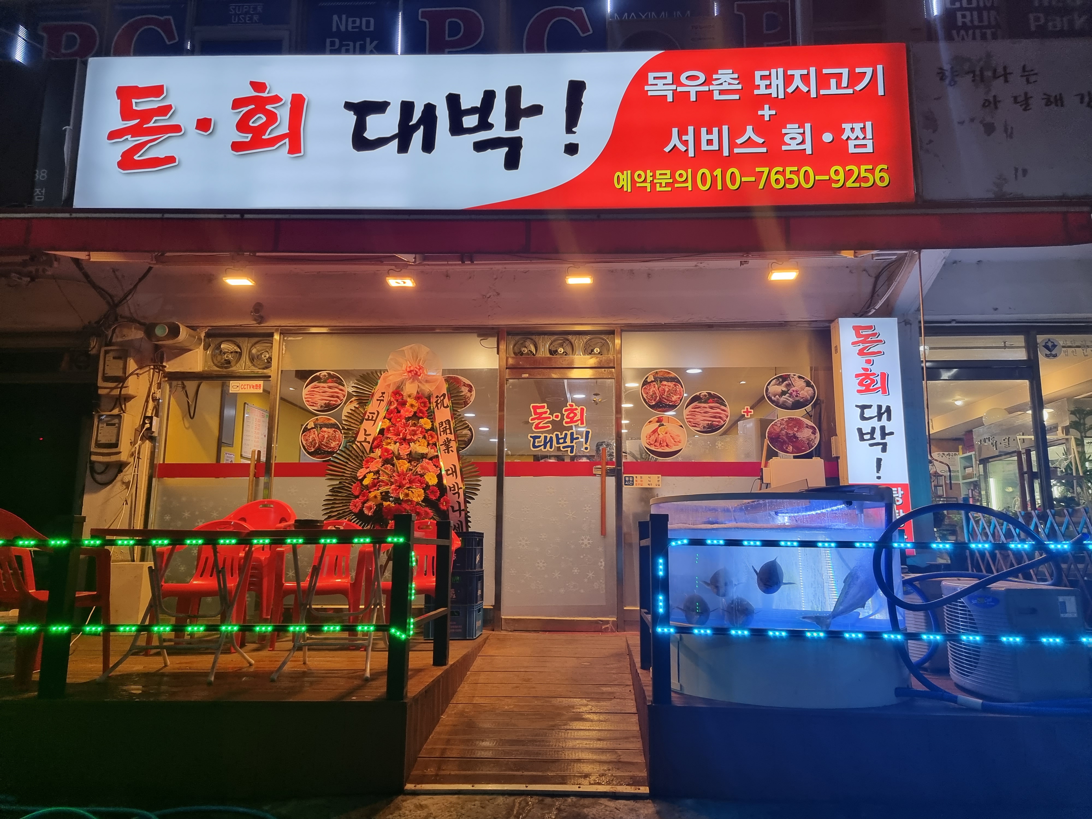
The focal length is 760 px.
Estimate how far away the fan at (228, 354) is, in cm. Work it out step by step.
Edge pixels: (209, 354), (242, 354)
Physical span ≈ 29.3 cm
Span in pixels = 242 − 209 = 33 px
Depth = focal length × physical span ÷ span in pixels = 760 × 29.3 ÷ 33 = 674.8 cm
